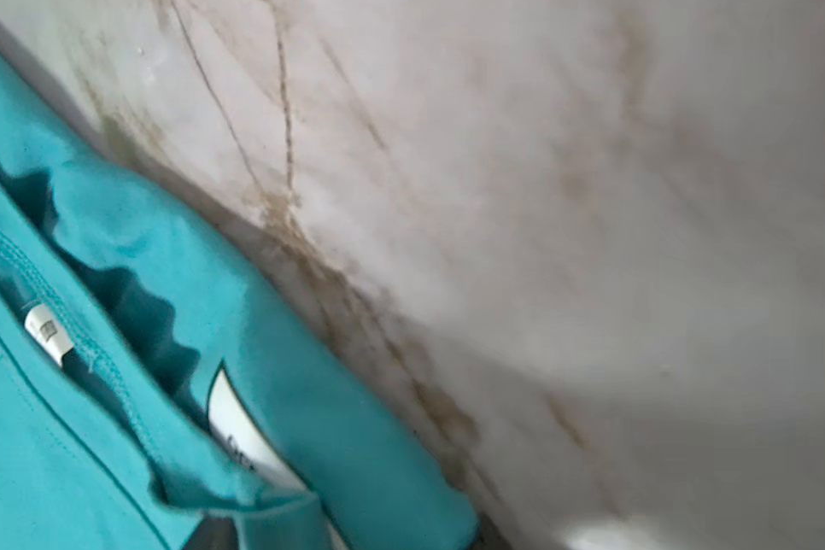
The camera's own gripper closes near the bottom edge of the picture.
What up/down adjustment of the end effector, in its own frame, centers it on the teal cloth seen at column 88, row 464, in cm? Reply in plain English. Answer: For the arm to point straight at the teal cloth seen at column 88, row 464, its up/down shift in the end effector's frame is 3.0cm down.
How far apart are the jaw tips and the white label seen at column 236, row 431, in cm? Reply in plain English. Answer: Straight-line range from the fingertips to the white label seen at column 236, row 431: 2.7cm.
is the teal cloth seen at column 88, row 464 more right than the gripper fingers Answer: No
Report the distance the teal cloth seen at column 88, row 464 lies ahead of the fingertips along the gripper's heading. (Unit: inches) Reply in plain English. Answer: In the gripper's forward direction, the gap from the tips to the teal cloth seen at column 88, row 464 measures 1.6in.
